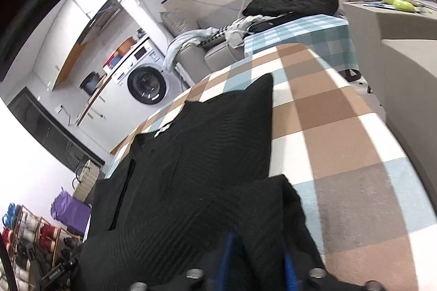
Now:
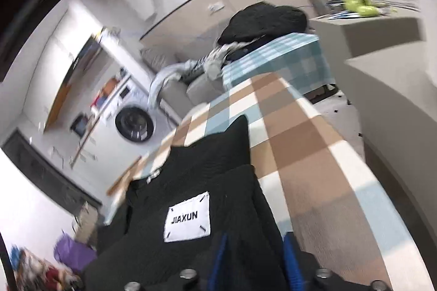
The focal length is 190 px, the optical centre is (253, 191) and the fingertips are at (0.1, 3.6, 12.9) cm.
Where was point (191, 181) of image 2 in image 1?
[204, 133]
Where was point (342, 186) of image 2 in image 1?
[371, 156]
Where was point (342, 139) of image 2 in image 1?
[372, 112]
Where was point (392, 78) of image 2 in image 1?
[428, 65]
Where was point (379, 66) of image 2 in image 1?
[416, 50]
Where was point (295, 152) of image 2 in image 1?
[322, 116]
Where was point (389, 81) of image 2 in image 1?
[426, 66]
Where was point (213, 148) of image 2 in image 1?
[234, 103]
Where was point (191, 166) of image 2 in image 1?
[205, 119]
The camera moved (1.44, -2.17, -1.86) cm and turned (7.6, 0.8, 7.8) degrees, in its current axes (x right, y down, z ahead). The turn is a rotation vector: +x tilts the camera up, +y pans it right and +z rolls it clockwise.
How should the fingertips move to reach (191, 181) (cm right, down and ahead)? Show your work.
Same point in image 1: (204, 133)
Lens distortion: too large to triangulate
Estimated depth ≈ 29.3 cm
Right of the camera ≈ -9.9 cm
Down from the camera ≈ -1.5 cm
From the fingertips = (right, down, depth) - fingertips = (-9.9, -1.5, 29.3) - (0.1, 3.6, 12.9) = (-10.0, -5.1, 16.4) cm
If I closed now, would that point be between the fingertips? no
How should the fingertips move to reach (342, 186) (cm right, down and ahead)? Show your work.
Same point in image 1: (371, 156)
Lens distortion: too large to triangulate
Estimated depth ≈ 17.0 cm
Right of the camera ≈ 8.7 cm
Down from the camera ≈ -0.5 cm
From the fingertips = (right, down, depth) - fingertips = (8.7, -0.5, 17.0) - (0.1, 3.6, 12.9) = (8.6, -4.1, 4.1) cm
If I closed now, would that point be between the fingertips? no
